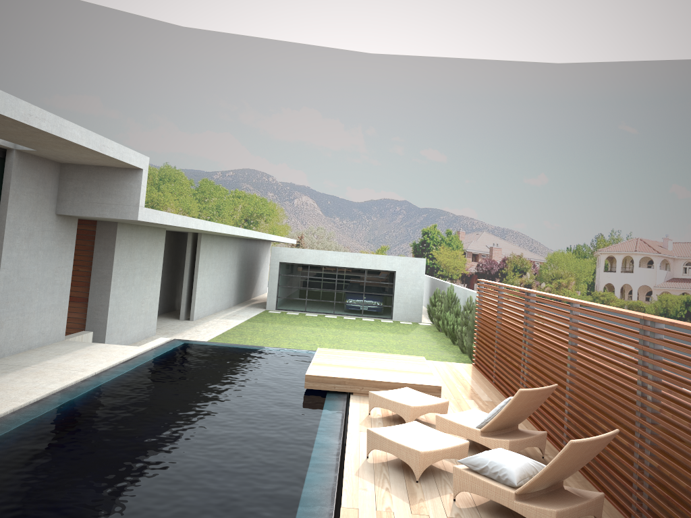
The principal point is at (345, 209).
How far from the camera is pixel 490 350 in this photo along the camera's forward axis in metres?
10.6

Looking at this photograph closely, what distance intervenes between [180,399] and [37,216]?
448 cm

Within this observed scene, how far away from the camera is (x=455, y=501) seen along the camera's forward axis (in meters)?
5.17

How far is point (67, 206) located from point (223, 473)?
6.94m

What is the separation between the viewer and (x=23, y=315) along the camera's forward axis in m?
9.89

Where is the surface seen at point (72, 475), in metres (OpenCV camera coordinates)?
(-2.33, 2.28, 5.08)

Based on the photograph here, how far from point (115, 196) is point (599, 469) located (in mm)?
8614

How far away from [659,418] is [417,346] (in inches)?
552

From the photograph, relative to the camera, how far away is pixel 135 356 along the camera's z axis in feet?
34.3

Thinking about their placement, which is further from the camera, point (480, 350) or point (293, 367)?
point (480, 350)

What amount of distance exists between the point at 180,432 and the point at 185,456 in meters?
0.73

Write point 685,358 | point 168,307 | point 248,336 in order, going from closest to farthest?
point 685,358 → point 248,336 → point 168,307

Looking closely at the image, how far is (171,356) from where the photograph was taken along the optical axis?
10596 mm

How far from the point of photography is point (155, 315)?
16333 mm

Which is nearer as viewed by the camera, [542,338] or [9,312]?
[542,338]

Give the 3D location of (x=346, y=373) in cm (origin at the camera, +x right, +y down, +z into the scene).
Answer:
(2, 250, 904)

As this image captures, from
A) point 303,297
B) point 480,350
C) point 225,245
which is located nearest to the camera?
point 480,350

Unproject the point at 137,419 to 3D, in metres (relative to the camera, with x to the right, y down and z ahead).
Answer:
(-2.37, 2.40, 6.80)

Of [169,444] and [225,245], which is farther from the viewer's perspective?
[225,245]

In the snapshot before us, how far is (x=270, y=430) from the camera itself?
6.78 meters

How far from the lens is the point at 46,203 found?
10.3m

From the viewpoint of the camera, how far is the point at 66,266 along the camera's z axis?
1119cm

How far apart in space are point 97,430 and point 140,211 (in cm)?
505
